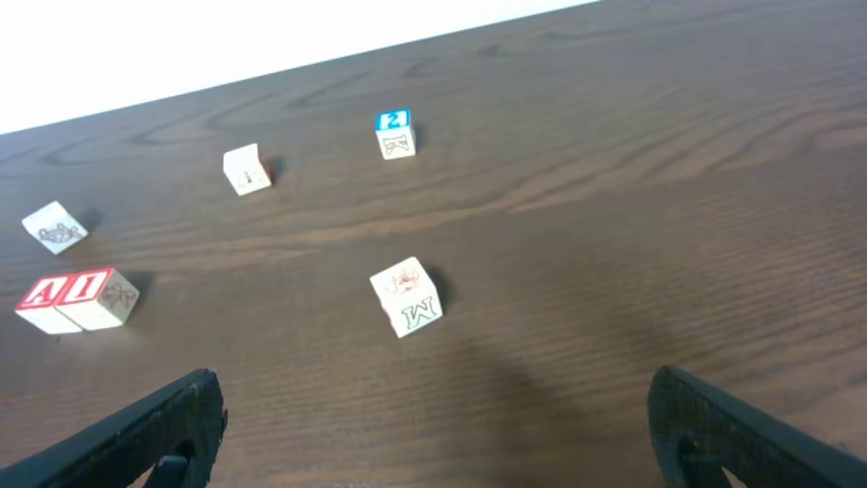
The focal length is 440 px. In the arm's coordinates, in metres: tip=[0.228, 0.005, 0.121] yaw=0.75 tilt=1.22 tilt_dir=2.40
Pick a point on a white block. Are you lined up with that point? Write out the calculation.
White block: at (245, 170)
Where the gripper would land if it went straight down: below the picture
Error right in the picture ≈ -0.183 m
Error up in the picture ≈ 0.265 m
Picture right, in the arm's axes = (cos(yaw), sin(yaw)) = (cos(0.75), sin(0.75)) = (0.732, 0.682)
Picture up, in the arm's axes = (-sin(yaw), cos(yaw)) = (-0.682, 0.732)
Move = error right × picture right + error up × picture up = -0.183 × (0.732, 0.682) + 0.265 × (-0.682, 0.732) = (-0.315, 0.069) m
Target = tip + move = (0.228, 0.005) + (-0.315, 0.069) = (-0.087, 0.074) m
Distance to move = √((-0.315)² + 0.069²) = 0.322 m
Lined up (within 0.02 m)? 0.322 ≥ 0.02, so no
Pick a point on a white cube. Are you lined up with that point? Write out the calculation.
White cube: at (396, 134)
Where the gripper would land if it went straight down: below the picture
Error right in the picture ≈ -0.052 m
Error up in the picture ≈ 0.285 m
Picture right, in the arm's axes = (cos(yaw), sin(yaw)) = (cos(0.75), sin(0.75)) = (0.732, 0.682)
Picture up, in the arm's axes = (-sin(yaw), cos(yaw)) = (-0.682, 0.732)
Move = error right × picture right + error up × picture up = -0.052 × (0.732, 0.682) + 0.285 × (-0.682, 0.732) = (-0.232, 0.173) m
Target = tip + move = (0.228, 0.005) + (-0.232, 0.173) = (-0.004, 0.178) m
Distance to move = √((-0.232)² + 0.173²) = 0.289 m
Lined up (within 0.02 m)? 0.289 ≥ 0.02, so no
